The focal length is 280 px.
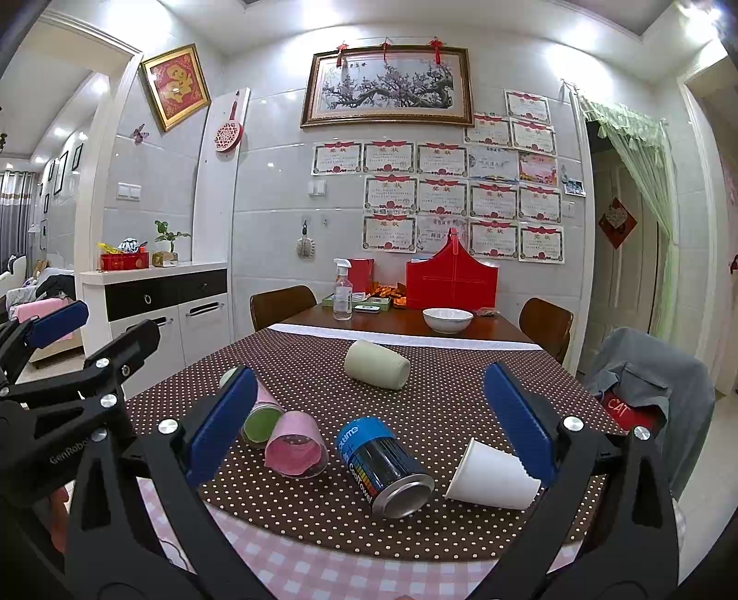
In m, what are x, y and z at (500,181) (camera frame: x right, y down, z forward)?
(0.677, -0.545, 1.314)

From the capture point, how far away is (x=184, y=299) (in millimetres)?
1250

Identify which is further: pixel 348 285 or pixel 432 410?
pixel 348 285

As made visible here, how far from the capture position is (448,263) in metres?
1.21

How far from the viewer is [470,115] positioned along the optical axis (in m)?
1.27

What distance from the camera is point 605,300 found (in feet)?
5.82

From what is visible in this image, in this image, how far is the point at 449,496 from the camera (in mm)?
216

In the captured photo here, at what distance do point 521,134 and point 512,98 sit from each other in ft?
0.80

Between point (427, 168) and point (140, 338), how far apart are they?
1.47 m

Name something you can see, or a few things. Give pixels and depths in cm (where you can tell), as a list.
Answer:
- grey jacket (655, 382)
- white bowl (447, 319)
- pink cup (297, 445): 27.5 cm
- spray bottle (342, 295): 102.3 cm
- pink-and-green cylinder (258, 415)
- brown dotted tablecloth (322, 382): 51.8 cm

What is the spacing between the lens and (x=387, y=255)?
1465 mm

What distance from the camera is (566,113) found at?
1.17m

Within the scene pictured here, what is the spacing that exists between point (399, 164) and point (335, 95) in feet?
1.95

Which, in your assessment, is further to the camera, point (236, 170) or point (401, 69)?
point (236, 170)

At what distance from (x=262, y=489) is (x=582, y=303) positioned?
1696 mm

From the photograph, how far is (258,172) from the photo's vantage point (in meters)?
1.54

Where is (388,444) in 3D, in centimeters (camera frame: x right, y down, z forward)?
(1.8, 16.2, 25.8)

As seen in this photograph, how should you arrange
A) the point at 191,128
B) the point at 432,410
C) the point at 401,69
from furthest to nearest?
the point at 191,128, the point at 401,69, the point at 432,410
